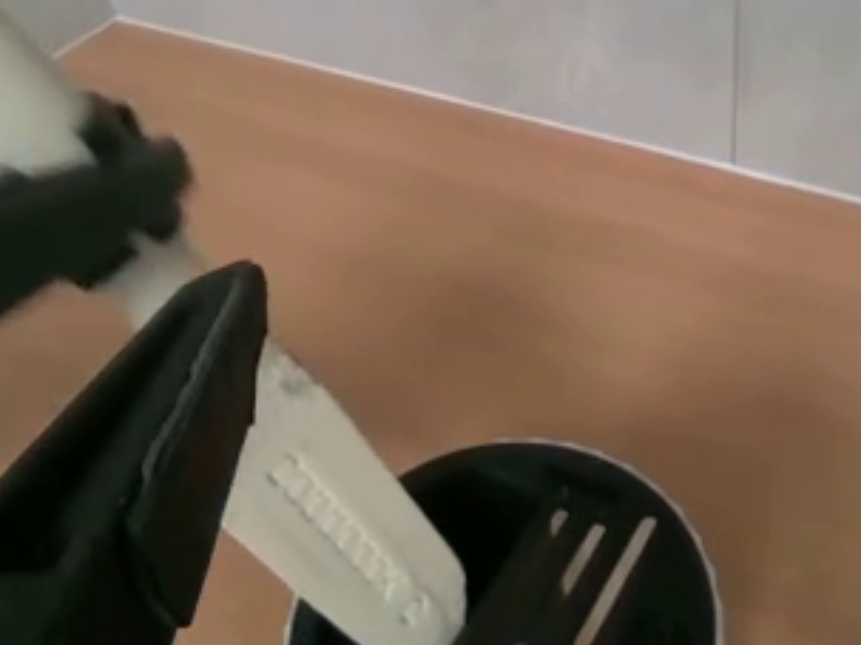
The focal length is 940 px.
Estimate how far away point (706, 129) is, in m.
0.786
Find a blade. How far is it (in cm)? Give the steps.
Location: (322, 515)
Opposite edges: (283, 575), (387, 470)
Span in pixels = sqrt((387 - 283)^2 + (575 - 470)^2) = 148 px
Physical span ≈ 4.3 cm
Depth = focal length * physical span / span in pixels = 940 * 4.3 / 148 = 27.3 cm
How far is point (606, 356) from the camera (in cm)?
68.7
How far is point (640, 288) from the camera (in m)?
0.733
